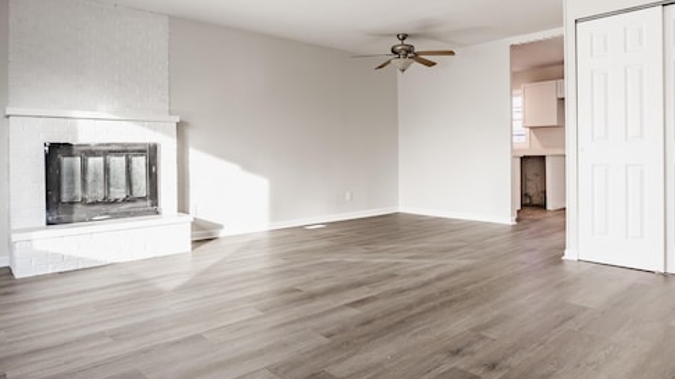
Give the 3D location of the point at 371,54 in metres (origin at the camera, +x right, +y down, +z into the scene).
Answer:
(0.54, -2.14, 7.12)

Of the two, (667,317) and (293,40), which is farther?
(293,40)

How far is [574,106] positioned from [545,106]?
4656mm

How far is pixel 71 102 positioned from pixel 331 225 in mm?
3552

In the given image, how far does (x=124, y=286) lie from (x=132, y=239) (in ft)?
3.21

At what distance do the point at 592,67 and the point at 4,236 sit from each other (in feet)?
18.4

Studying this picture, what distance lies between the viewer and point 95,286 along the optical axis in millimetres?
3464

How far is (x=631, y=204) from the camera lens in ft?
12.8

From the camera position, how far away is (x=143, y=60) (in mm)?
4900

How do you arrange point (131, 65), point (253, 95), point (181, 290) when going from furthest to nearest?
1. point (253, 95)
2. point (131, 65)
3. point (181, 290)

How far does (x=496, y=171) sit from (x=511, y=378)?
5021mm

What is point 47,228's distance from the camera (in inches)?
156

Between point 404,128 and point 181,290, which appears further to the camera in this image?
point 404,128

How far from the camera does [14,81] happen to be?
414 centimetres

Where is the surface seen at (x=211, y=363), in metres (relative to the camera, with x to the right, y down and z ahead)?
(-0.60, 0.83, 2.15)

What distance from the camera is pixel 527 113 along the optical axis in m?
8.78

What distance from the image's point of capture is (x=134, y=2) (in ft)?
15.2

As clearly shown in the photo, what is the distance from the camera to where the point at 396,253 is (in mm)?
4571

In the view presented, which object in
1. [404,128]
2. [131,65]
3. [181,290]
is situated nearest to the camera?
[181,290]

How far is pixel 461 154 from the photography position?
278 inches

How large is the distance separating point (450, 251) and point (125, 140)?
3.55 meters

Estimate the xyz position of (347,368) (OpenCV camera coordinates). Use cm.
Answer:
(5, 82, 209)

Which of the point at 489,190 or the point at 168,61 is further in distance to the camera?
the point at 489,190
